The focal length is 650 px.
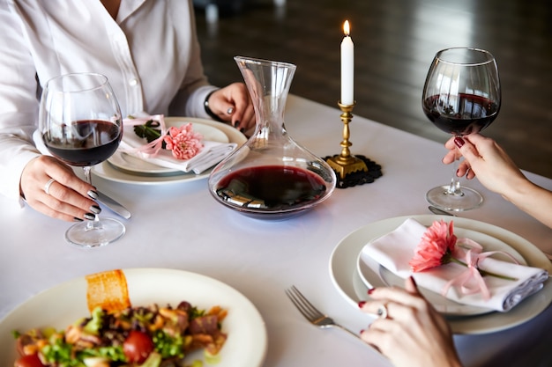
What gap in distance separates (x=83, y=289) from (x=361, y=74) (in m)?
3.61

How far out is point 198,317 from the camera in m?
0.86

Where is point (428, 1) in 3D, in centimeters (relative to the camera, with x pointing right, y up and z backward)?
(139, 166, -588)

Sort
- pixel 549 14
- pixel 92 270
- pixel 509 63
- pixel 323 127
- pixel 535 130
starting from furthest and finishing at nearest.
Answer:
1. pixel 549 14
2. pixel 509 63
3. pixel 535 130
4. pixel 323 127
5. pixel 92 270

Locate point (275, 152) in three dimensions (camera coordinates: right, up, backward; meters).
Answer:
(0.00, 0.06, -1.22)

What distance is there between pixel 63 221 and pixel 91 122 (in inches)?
8.9

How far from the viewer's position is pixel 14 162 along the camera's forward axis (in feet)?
4.14

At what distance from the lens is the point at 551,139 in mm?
3404

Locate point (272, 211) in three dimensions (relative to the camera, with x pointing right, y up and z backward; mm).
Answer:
(-5, -49, -1135)

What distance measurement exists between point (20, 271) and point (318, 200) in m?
0.52

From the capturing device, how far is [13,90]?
147 centimetres

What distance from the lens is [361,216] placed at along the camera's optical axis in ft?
3.93

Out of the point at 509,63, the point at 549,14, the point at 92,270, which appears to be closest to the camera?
the point at 92,270

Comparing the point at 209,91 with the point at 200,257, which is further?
the point at 209,91

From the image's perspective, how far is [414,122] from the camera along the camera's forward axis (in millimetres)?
3598

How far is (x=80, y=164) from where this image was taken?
3.70 feet

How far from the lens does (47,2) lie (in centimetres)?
153

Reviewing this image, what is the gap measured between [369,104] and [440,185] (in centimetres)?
261

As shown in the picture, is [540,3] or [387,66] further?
[540,3]

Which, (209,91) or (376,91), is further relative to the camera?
(376,91)

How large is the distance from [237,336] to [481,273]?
0.36 metres

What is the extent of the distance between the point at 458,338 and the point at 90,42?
1.17m

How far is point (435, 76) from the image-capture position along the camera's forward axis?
1177 mm
